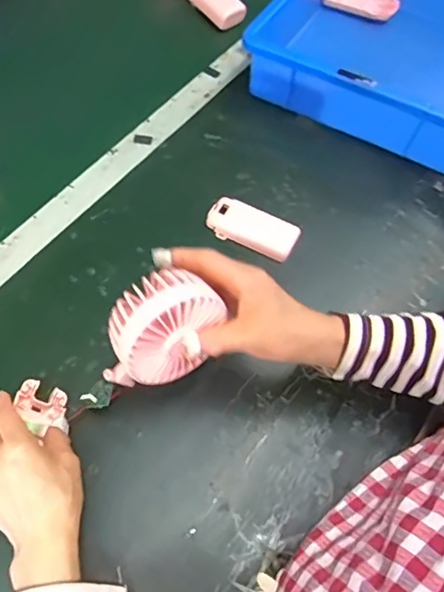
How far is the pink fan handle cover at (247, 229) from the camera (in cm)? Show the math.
Edge pixels: (208, 211), (293, 248)
True span ≈ 9.8 cm
Span in the image = √((293 − 208)² + (248 − 211)²) = 93 px
Focal length ≈ 510 px
Depth = focal length × true span ÷ span in the image = 510 × 9.8 ÷ 93 = 53.7 cm
